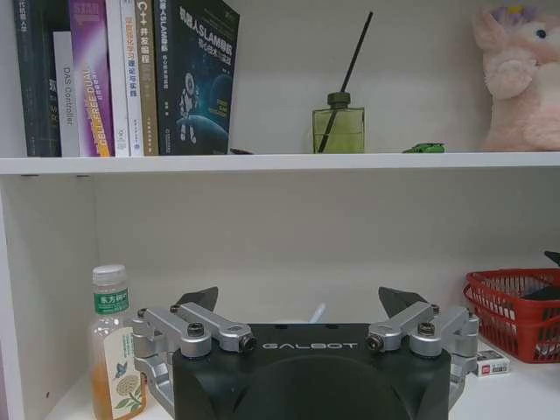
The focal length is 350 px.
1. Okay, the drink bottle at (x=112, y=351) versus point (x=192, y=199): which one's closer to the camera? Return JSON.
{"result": "drink bottle at (x=112, y=351)"}
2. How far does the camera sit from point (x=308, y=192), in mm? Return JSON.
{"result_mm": 667}
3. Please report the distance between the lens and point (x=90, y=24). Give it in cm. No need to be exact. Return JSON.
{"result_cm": 43}
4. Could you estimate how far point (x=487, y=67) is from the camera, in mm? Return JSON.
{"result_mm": 542}
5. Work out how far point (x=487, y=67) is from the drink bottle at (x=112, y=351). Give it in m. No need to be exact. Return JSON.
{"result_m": 0.69}
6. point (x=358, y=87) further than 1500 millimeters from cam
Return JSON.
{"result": false}
